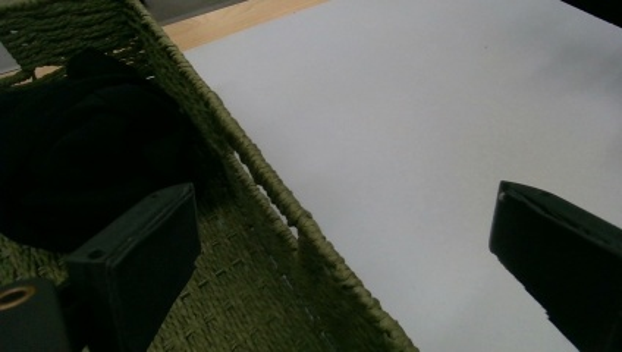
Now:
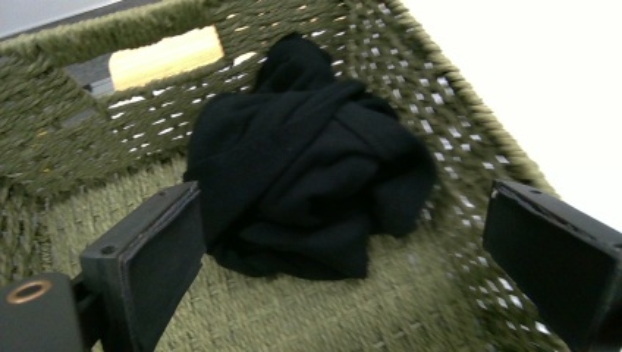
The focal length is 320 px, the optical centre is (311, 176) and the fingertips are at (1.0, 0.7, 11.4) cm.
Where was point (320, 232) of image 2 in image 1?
[98, 189]
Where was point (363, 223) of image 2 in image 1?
[144, 183]
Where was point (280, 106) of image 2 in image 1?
[46, 88]
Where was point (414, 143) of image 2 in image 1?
[157, 103]
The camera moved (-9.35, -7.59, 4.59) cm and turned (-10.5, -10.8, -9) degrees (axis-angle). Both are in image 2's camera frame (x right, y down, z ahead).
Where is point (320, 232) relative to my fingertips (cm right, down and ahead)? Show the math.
In image 1: (98, 189)
Lens distortion: small
Corrected for the turn = (98, 189) rotated by (10.5, 10.8, 9) degrees = (178, 105)
Disparity in x = 178 - 320 = -142 px
Pixels from centre = 178 - 311 = -133 px
Depth = (focal length * move right - pixels from centre * move ahead) / disparity = (320 * (-9.35) - (-133) * 4.59) / (-142) = (-2992 - (-610.47)) / (-142) = -2381.53 / (-142) = 16.8 cm
Right of the camera = (x - centre x) * depth / focal length = (320 - 311) * 16.8 / 320 = 0.5 cm
Down from the camera = (y - centre y) * depth / focal length = (232 - 176) * 16.8 / 320 = 2.9 cm
Offset = (right, down, depth) - fingertips = (0.5, 2.9, 16.8) - (1.0, 0.7, 11.4) = (-0.5, 2.2, 5.4) cm
Would closing now pinch that exact spot? no
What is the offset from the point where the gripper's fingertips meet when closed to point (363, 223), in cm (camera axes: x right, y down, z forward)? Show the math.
In image 1: (144, 183)
Lens distortion: small
Corrected for the turn = (144, 183) rotated by (10.5, 10.8, 9) degrees = (218, 105)
Disparity in x = 218 - 363 = -145 px
Pixels from centre = 218 - 311 = -93 px
Depth = (focal length * move right - pixels from centre * move ahead) / disparity = (320 * (-9.35) - (-93) * 4.59) / (-145) = (-2992 - (-426.87)) / (-145) = -2565.13 / (-145) = 17.7 cm
Right of the camera = (x - centre x) * depth / focal length = (363 - 311) * 17.7 / 320 = 2.9 cm
Down from the camera = (y - centre y) * depth / focal length = (223 - 176) * 17.7 / 320 = 2.6 cm
Offset = (right, down, depth) - fingertips = (2.9, 2.6, 17.7) - (1.0, 0.7, 11.4) = (1.9, 1.9, 6.3) cm
Would closing now pinch that exact spot? no
